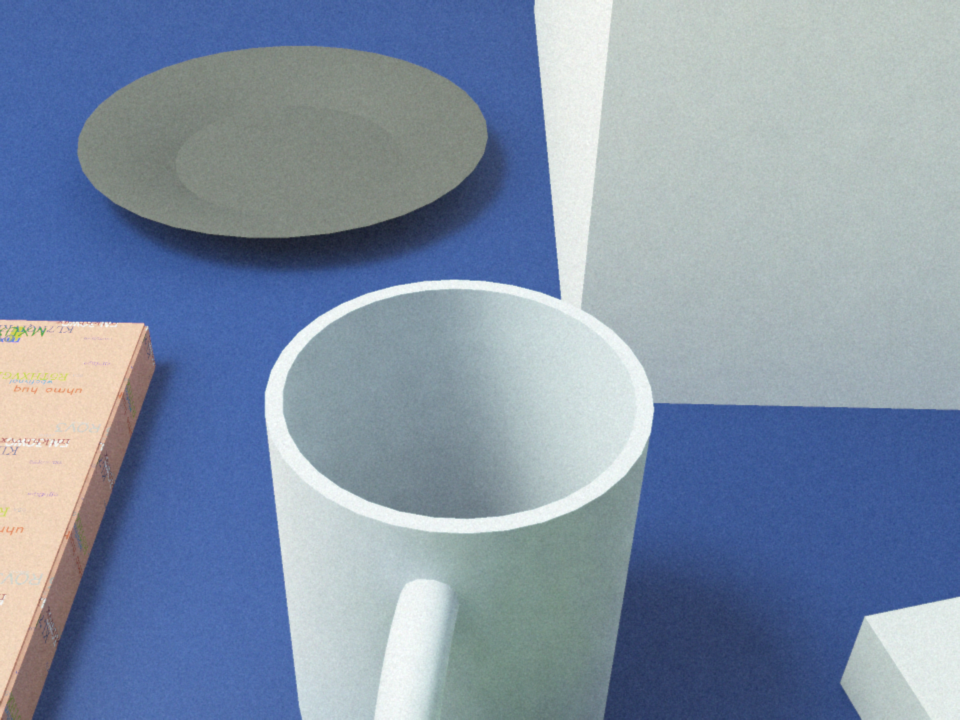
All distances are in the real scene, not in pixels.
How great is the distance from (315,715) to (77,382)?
0.425 ft

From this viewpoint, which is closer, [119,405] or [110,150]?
[119,405]

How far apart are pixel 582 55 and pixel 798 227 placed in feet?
0.27

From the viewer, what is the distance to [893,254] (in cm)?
31.0

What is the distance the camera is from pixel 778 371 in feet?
1.10

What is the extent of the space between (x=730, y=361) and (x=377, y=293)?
5.41 inches

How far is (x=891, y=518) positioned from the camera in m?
0.31

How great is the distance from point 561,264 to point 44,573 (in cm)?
19.4

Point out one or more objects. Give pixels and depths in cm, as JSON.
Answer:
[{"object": "plate", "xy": [282, 141], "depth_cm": 45.4}]

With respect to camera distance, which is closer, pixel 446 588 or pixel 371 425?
pixel 446 588

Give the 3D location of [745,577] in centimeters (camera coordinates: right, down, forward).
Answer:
(6.7, 5.5, 29.1)

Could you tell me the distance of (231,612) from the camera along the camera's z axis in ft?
0.91

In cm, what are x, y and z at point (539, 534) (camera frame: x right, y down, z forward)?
(1.0, 2.8, 18.6)

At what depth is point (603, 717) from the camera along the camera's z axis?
256 millimetres

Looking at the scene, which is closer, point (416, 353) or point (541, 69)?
point (416, 353)

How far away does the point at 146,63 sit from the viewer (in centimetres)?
51.5

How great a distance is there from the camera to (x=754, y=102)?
282 mm

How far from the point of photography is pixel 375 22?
55.9cm
